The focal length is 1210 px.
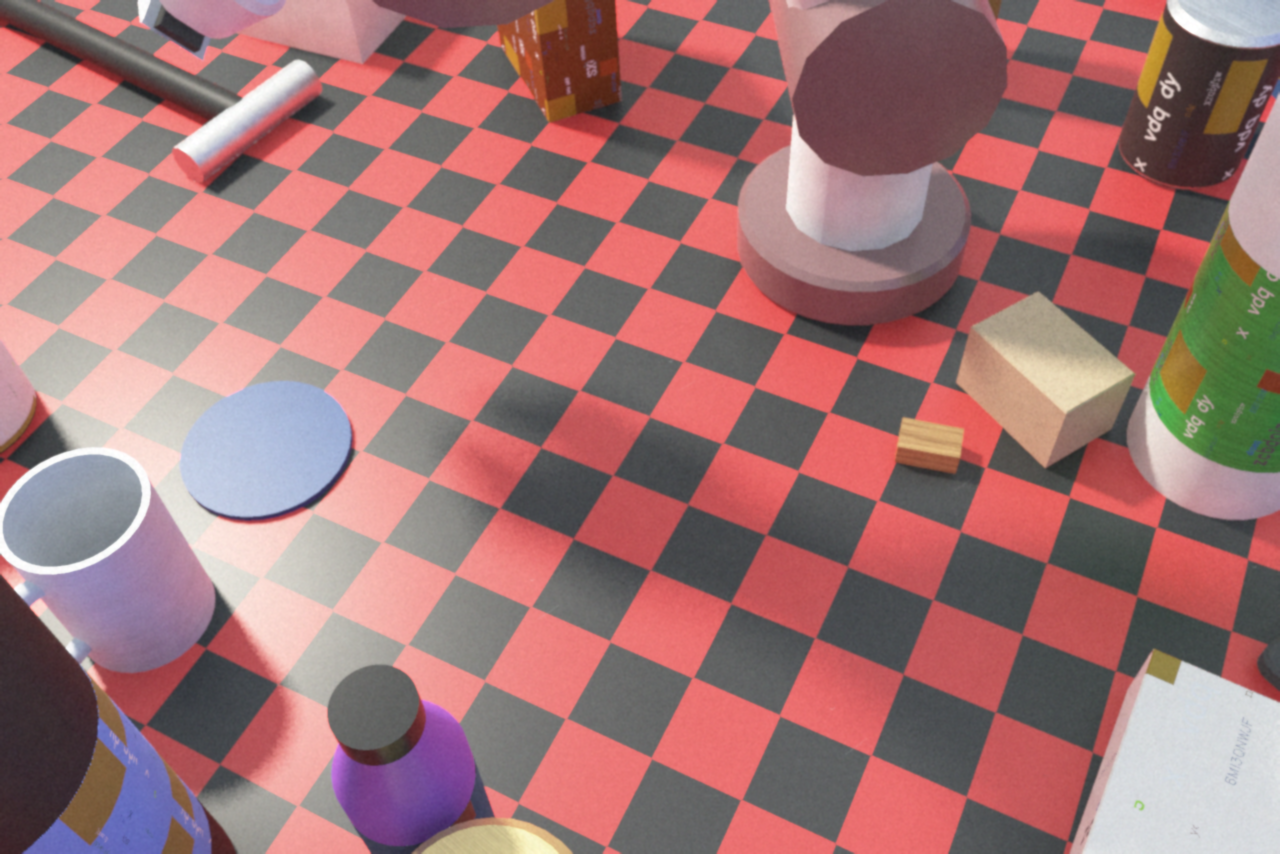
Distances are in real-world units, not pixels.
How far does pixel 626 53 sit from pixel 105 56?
367 mm

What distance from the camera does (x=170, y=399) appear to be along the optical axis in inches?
26.72

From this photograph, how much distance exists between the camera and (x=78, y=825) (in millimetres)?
382

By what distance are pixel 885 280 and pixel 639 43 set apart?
1.027 feet

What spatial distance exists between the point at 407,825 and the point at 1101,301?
496 mm

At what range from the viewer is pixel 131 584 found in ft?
1.730

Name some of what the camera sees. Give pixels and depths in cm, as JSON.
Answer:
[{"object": "mug", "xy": [117, 588], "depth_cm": 52.3}, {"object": "coaster", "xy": [266, 450], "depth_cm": 64.9}]

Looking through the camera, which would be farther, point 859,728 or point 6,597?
point 859,728

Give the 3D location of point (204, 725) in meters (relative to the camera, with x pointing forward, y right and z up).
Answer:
(0.556, -0.201, -0.138)

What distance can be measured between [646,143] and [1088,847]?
0.513m

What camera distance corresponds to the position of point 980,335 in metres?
0.625

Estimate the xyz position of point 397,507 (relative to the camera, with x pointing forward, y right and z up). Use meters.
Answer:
(0.628, -0.126, -0.042)

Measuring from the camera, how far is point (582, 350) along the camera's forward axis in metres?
0.690

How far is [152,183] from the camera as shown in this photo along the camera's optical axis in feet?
2.606

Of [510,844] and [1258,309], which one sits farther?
[1258,309]

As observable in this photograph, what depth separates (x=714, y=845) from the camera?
0.514 m

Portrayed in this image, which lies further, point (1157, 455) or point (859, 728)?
point (1157, 455)

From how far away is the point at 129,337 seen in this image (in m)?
0.709
